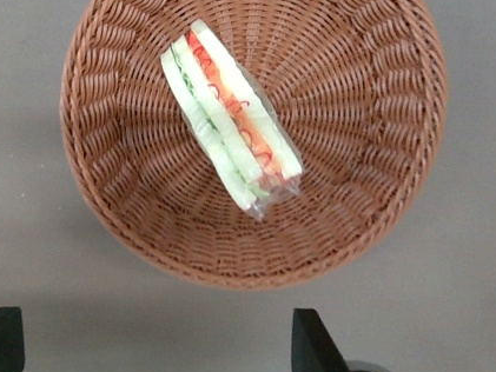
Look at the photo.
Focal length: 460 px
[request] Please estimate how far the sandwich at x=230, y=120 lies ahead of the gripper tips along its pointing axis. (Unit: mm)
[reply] 153
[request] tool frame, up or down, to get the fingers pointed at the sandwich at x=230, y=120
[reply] up
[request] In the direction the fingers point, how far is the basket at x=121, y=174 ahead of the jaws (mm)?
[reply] 237
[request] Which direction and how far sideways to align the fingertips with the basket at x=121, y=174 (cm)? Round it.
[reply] 5 left
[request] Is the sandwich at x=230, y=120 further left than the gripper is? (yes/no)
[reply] No.
